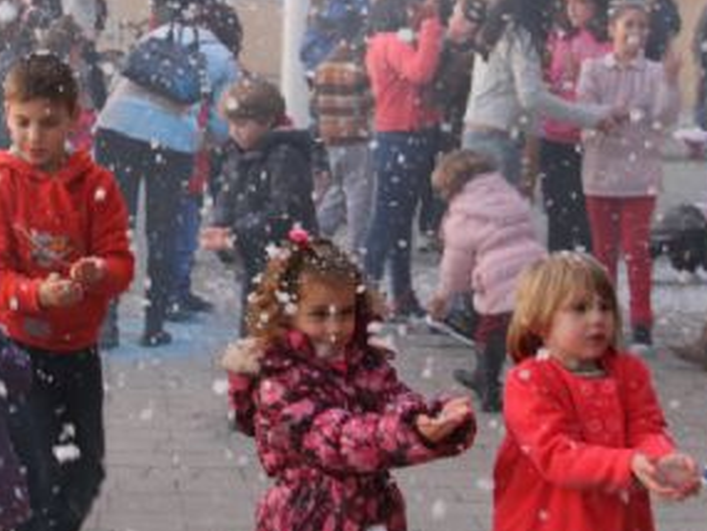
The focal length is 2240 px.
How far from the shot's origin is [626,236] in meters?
10.6

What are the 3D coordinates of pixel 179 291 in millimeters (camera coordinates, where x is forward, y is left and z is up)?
(11617, 901, -136)

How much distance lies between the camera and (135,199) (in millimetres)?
10890

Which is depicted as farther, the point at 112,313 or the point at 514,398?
the point at 112,313

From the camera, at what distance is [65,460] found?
20.5ft

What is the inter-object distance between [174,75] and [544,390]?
5835 mm

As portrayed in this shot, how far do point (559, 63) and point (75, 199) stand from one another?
594 cm

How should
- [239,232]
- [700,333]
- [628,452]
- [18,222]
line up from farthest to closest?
[700,333]
[239,232]
[18,222]
[628,452]

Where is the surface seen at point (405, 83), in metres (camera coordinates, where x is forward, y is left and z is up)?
(11.79, -0.27, 0.96)

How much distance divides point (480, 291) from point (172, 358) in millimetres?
1884

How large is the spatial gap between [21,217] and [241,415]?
143 centimetres

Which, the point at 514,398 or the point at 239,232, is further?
the point at 239,232

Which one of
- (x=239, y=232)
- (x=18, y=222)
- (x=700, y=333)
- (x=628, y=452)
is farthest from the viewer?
(x=700, y=333)

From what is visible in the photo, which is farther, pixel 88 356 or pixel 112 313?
pixel 112 313

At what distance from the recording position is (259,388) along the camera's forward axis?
482 cm

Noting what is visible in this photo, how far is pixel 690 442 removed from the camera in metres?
9.03

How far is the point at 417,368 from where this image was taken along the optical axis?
10.4 meters

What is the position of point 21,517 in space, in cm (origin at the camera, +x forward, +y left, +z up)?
(552, 82, -62)

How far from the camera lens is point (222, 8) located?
11892 mm

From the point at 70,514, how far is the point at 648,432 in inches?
77.1

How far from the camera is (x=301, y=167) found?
882 cm

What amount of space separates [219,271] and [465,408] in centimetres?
876

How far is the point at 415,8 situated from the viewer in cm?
1390
